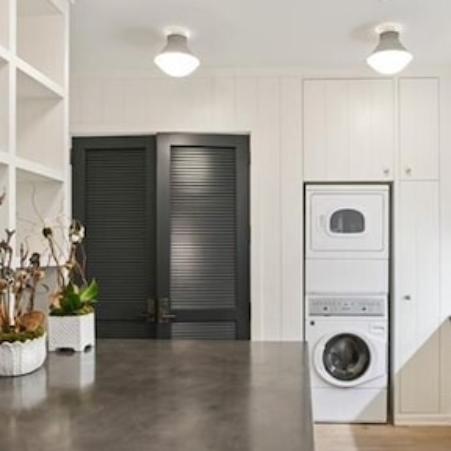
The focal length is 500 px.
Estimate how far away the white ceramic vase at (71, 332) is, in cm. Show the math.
Opposite edges: (46, 331), (95, 331)
Physical size ~ 19.9 cm
Apparent size = 95 - 46 = 49 px
Depth = focal length * physical size / apparent size = 500 * 19.9 / 49 = 203.1 cm
